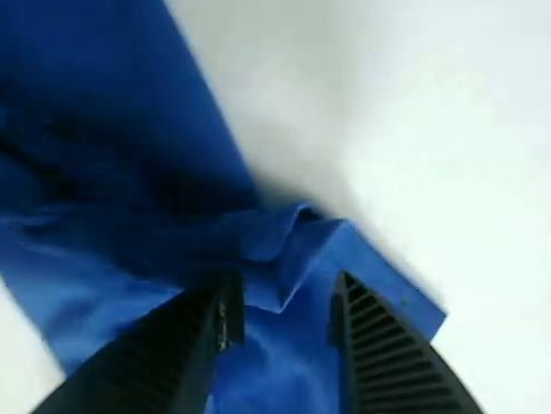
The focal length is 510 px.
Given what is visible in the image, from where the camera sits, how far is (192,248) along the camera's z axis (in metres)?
0.148

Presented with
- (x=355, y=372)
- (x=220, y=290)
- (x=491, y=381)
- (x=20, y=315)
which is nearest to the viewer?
(x=355, y=372)

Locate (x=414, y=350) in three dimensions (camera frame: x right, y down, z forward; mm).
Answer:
(27, 28, 101)

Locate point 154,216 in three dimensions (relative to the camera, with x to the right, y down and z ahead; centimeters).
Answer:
(-3.6, 0.3, 15.0)

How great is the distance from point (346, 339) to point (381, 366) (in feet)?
0.033

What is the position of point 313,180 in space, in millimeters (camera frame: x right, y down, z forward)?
(12, -9, 168)

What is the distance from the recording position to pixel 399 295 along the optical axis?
18.1 centimetres

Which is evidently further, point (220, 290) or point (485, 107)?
point (485, 107)

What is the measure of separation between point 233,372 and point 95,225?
0.216 ft

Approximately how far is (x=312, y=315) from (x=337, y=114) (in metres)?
0.065

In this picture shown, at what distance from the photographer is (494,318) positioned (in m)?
0.197

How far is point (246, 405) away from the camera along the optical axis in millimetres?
172

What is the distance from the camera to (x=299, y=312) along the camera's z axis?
16.5 centimetres

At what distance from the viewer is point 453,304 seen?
192mm

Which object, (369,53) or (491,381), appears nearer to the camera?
(369,53)

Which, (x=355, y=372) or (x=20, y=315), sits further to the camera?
(x=20, y=315)

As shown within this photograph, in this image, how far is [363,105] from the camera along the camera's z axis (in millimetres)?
164

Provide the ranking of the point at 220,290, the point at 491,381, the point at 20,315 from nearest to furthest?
the point at 220,290 < the point at 20,315 < the point at 491,381

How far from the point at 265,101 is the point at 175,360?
0.289ft

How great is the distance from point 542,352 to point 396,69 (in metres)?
0.128

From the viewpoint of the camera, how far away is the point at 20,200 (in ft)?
0.449

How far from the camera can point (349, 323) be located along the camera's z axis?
0.359 feet

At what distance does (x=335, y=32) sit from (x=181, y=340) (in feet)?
0.338
